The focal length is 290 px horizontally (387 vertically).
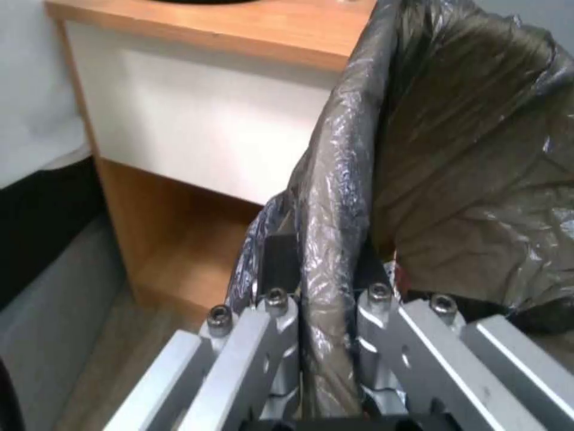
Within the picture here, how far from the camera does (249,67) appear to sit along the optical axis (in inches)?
11.96

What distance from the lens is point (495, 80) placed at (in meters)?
0.167

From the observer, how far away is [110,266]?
0.549 meters

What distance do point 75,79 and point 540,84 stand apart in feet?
1.590

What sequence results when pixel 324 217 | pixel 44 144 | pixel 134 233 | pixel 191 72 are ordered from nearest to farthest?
pixel 324 217
pixel 191 72
pixel 44 144
pixel 134 233

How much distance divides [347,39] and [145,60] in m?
0.229

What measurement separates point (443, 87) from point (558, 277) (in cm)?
12.6

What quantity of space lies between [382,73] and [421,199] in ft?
0.354

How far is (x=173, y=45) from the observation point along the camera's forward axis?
0.316m

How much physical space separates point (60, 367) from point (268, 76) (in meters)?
0.483

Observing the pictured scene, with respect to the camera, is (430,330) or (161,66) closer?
(430,330)

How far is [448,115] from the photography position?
0.182 meters

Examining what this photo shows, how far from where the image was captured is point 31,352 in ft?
1.383

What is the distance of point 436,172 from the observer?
204 mm

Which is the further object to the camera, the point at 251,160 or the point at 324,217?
the point at 251,160

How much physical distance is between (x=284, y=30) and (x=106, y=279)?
18.70 inches

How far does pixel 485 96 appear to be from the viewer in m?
0.173

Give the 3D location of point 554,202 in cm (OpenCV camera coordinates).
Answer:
(17.5, -0.7, 18.8)

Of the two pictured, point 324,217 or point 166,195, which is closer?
point 324,217

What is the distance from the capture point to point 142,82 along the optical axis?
1.162 ft

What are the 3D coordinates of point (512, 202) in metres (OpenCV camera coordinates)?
(0.156, -0.008, 0.199)

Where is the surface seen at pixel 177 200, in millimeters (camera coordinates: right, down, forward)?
(-246, -29, 661)

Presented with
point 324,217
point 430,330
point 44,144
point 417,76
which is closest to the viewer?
point 430,330
